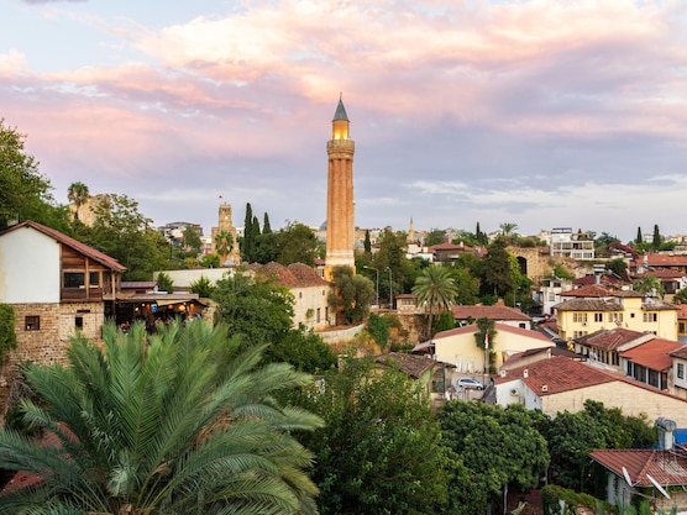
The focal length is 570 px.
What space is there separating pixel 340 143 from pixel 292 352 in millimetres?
39410

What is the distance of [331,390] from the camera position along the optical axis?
48.1 ft

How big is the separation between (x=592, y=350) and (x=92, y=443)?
38967 millimetres

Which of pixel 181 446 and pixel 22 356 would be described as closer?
pixel 181 446

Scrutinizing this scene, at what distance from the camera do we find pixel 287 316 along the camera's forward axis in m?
35.8

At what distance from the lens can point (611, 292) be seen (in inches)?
2128

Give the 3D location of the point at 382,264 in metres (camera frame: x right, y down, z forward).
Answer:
(4.87, 0.93, 70.60)

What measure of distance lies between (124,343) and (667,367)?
31.9m

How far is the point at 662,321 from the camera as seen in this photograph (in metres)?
48.8

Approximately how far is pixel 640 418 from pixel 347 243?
151 ft

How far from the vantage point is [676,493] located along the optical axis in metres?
16.3

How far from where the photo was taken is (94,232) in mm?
36983

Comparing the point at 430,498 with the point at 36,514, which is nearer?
the point at 36,514

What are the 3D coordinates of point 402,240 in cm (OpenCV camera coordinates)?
(737, -216, 7087)

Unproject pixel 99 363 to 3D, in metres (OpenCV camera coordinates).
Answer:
(-4.18, 1.82, 9.80)

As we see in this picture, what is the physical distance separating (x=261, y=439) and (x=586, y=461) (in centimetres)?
1633

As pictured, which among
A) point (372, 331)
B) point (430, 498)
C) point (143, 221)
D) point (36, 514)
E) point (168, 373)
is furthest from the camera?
point (372, 331)

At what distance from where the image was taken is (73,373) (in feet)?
33.0

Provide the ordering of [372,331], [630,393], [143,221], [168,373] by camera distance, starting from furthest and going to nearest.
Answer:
1. [372,331]
2. [143,221]
3. [630,393]
4. [168,373]

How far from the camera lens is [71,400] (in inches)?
372

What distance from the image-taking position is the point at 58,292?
67.1 ft

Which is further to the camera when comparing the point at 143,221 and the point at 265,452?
the point at 143,221

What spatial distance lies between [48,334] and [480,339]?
32233mm
